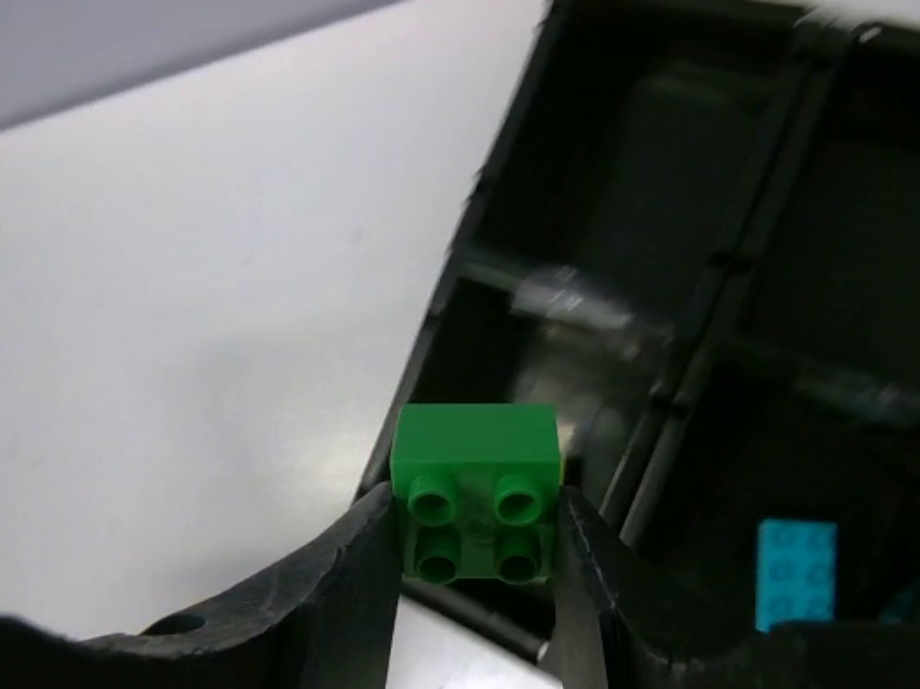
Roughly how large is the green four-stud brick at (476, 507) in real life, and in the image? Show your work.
Real size ≈ 3.6 cm
Endpoints: (476, 404), (476, 579)
Size in the image = 579 − 404 = 175 px
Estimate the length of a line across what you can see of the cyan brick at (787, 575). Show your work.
Real size ≈ 3.4 cm
Endpoints: (755, 575), (834, 577)
Size in the image = √((834 − 755)² + (577 − 575)²) = 79 px
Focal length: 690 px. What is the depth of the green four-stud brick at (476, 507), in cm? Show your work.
Distance = focal length × real size ÷ size in the image = 690 × 3.6 ÷ 175 = 14.2 cm
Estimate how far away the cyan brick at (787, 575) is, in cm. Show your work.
Distance = focal length × real size ÷ size in the image = 690 × 3.4 ÷ 79 = 29.7 cm
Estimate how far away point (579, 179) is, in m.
0.380
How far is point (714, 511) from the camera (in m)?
0.349
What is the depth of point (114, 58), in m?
0.458
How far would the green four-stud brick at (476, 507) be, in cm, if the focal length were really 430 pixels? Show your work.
Distance = focal length × real size ÷ size in the image = 430 × 3.6 ÷ 175 = 8.8 cm
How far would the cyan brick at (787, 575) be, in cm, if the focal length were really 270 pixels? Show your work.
Distance = focal length × real size ÷ size in the image = 270 × 3.4 ÷ 79 = 11.6 cm
